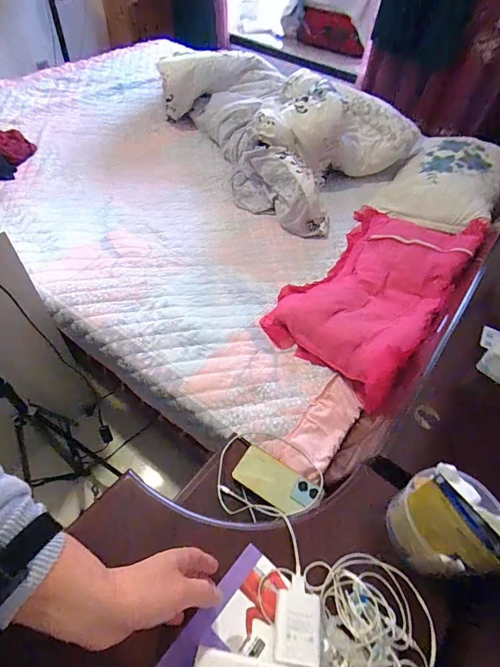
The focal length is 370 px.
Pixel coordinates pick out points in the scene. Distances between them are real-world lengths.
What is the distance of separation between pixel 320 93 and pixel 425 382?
1113mm

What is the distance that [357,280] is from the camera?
1.073 m

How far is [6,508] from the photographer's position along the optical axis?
0.907 ft

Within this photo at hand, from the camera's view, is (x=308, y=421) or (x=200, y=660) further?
(x=308, y=421)

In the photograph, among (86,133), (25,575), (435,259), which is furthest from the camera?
(86,133)

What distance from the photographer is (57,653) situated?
0.361 m

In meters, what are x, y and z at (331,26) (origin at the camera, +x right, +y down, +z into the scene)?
(0.499, -1.877, 2.269)

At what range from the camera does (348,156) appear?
1.410m

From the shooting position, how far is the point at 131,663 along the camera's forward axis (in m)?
0.369

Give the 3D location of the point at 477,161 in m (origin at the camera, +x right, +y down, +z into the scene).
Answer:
(0.819, -0.618, 1.331)

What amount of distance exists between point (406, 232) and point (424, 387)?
2.103ft

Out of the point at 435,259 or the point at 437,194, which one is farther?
the point at 437,194

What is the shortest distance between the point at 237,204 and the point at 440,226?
28.05 inches

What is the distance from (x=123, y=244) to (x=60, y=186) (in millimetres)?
423

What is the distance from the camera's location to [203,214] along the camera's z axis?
4.456 feet

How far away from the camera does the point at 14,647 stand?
0.355 metres

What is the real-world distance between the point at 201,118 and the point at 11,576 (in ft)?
5.843

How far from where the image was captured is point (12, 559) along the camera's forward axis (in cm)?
26.5

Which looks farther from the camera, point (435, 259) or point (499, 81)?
point (499, 81)

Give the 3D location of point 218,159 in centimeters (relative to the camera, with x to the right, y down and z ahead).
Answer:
(-13.0, -72.2, 154.1)

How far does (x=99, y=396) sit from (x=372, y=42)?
7.951ft

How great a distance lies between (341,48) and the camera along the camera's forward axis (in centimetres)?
226.8

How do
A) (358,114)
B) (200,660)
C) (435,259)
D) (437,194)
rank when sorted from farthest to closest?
(358,114) > (437,194) > (435,259) > (200,660)
